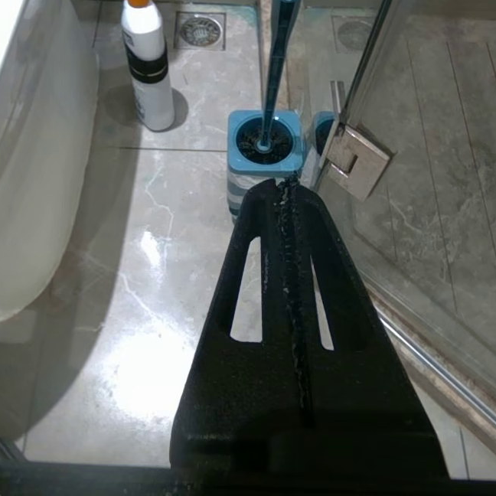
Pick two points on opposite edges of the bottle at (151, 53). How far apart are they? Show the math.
Physical span ≈ 5.6 cm
Edges: (127, 57), (166, 51)
Apparent span = sqrt((166 - 127)^2 + (57 - 51)^2) = 39 px
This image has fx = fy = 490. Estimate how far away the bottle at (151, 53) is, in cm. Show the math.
Depth = focal length * physical span / apparent span = 490 * 5.6 / 39 = 70.4 cm
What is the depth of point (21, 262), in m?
0.615
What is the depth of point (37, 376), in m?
0.664
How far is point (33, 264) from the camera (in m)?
0.648
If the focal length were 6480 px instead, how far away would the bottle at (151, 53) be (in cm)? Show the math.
Depth = focal length * physical span / apparent span = 6480 * 5.6 / 39 = 930.5 cm
